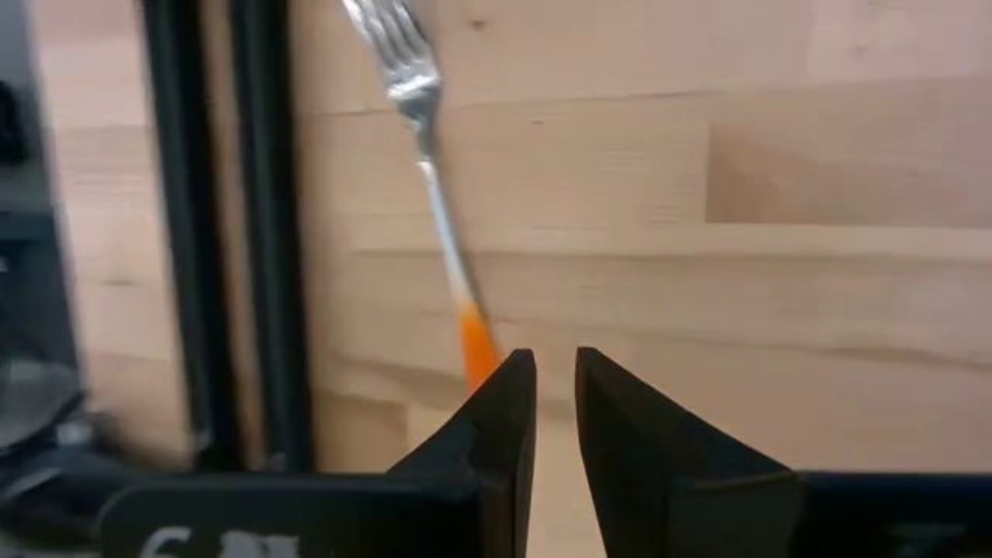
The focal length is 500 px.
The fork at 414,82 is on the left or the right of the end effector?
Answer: Left.
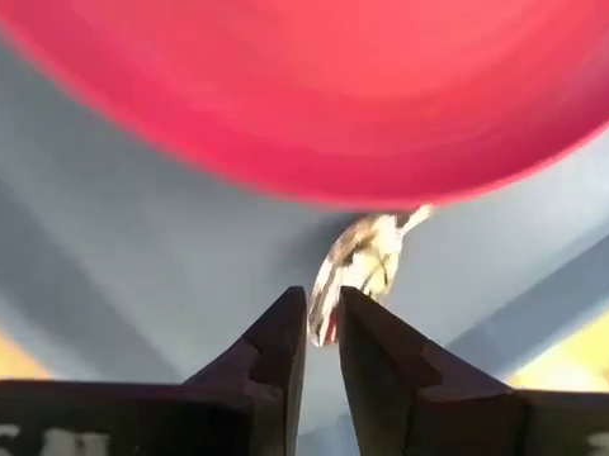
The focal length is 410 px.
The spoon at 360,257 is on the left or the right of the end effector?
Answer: Right.
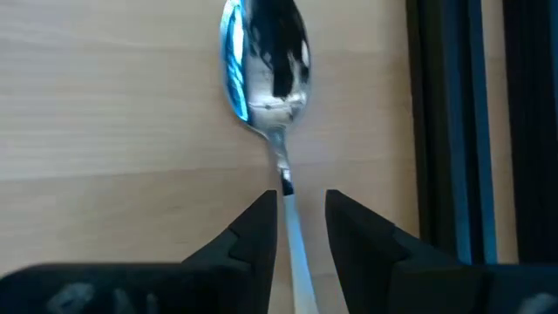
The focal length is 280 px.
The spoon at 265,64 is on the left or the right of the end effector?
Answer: Left.
